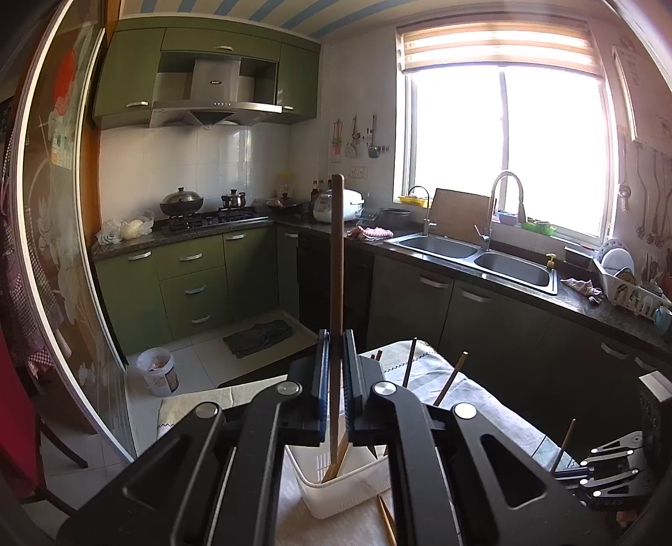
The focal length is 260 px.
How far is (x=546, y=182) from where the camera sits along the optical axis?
996mm

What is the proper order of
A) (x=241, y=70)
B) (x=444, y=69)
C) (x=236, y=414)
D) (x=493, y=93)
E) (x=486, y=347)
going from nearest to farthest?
1. (x=236, y=414)
2. (x=486, y=347)
3. (x=493, y=93)
4. (x=444, y=69)
5. (x=241, y=70)

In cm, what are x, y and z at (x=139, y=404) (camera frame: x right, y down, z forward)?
(-110.1, 72.9, 101.3)

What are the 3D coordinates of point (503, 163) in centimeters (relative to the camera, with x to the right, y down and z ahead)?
(96.8, -64.1, 114.6)

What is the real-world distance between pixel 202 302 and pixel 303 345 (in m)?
0.745

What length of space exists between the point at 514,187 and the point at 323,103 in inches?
63.53

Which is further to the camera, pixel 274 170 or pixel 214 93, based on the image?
pixel 274 170

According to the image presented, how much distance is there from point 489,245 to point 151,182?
2.294 meters

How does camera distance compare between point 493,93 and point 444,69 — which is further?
point 444,69

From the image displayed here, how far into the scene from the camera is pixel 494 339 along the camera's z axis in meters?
0.807

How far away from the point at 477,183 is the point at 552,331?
1.020 m

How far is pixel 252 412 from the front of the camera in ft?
0.214

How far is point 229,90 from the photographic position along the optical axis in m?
1.406

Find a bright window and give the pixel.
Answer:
(503, 143)

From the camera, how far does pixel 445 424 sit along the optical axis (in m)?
0.067

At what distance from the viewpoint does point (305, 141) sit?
209.0 centimetres

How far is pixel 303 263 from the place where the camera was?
1.603 m

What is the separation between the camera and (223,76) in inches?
52.33
